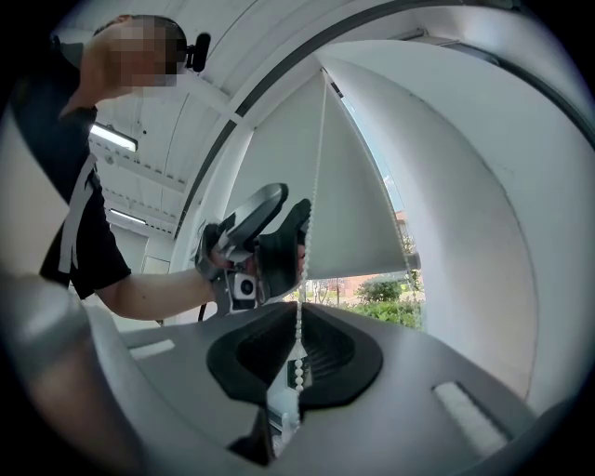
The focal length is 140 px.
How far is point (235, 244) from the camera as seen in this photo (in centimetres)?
15.7

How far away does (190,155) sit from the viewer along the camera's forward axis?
60.37 inches

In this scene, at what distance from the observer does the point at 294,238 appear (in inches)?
6.82

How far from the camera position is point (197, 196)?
2013 mm

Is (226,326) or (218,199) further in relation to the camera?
(218,199)

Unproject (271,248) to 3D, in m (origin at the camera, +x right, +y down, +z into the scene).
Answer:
(-0.040, 0.019, 0.186)

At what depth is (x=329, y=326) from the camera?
2.88 inches

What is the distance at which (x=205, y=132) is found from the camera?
1278mm

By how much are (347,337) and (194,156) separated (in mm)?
2450

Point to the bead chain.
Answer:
(316, 182)

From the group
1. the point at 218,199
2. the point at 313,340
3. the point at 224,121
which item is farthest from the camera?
the point at 224,121

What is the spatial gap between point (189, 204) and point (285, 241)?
3.22 m

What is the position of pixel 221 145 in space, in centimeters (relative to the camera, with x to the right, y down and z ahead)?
(-94.2, -104.9, 135.6)

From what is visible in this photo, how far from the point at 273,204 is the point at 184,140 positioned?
2252 mm

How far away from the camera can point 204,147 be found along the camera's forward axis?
131.4 centimetres

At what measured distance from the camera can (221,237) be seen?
0.16 m

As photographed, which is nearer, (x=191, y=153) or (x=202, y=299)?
(x=202, y=299)

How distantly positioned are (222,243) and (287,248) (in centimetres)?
8.1
